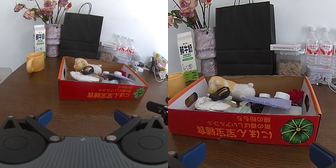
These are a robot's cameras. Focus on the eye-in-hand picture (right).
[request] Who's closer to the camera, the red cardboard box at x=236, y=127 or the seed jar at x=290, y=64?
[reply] Closer: the red cardboard box
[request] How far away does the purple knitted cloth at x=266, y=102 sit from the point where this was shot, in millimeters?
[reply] Somewhere near 301 mm.
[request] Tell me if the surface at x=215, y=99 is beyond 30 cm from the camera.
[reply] yes
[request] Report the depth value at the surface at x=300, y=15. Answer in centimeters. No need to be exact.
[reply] The surface at x=300, y=15 sits about 64 cm away.
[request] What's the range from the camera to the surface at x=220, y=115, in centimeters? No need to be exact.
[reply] Its depth is about 28 cm.
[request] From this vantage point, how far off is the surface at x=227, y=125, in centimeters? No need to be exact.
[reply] 28 cm.
